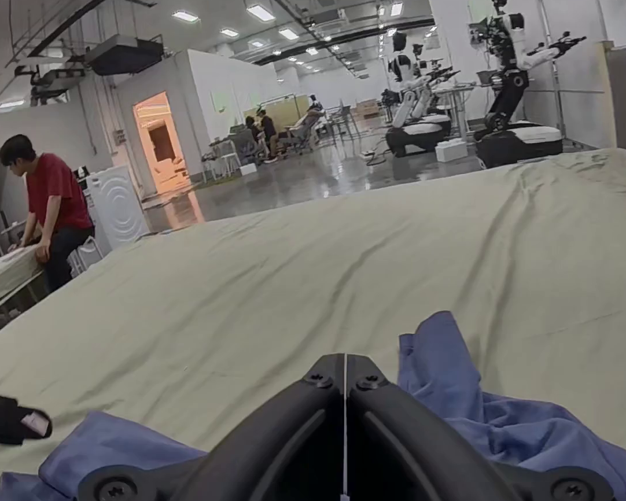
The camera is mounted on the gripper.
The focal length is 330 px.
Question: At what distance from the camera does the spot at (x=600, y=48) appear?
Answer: 0.7 m

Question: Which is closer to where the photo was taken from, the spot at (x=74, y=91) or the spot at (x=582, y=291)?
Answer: The spot at (x=582, y=291)

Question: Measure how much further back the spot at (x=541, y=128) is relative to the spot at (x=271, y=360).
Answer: 1.6 m

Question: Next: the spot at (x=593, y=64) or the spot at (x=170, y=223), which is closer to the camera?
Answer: The spot at (x=593, y=64)

